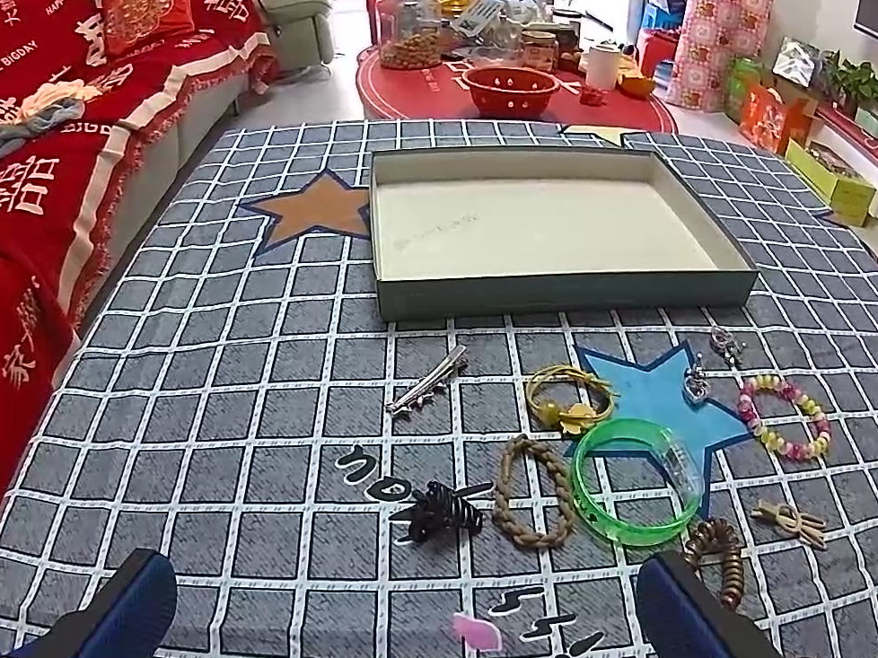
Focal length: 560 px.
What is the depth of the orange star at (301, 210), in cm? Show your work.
True span ≈ 9.4 cm
Opposite edges: (265, 215), (367, 201)
Span in pixels = √((367 - 265)² + (215 - 201)²) = 103 px
Distance from the camera = focal length · true span / span in pixels = 560 · 9.4 / 103 = 51.1 cm
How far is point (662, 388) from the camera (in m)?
0.32
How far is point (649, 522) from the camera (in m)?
0.26
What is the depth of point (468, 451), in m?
0.30
